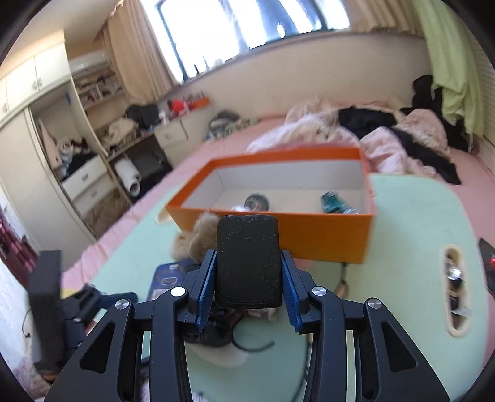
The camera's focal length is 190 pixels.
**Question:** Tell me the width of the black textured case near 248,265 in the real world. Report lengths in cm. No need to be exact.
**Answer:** 3 cm

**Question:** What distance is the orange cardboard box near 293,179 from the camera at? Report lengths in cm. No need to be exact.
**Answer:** 27 cm

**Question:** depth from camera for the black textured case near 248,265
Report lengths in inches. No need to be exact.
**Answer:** 4 in

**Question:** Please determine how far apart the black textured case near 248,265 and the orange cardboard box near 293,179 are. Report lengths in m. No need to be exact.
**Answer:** 0.20 m

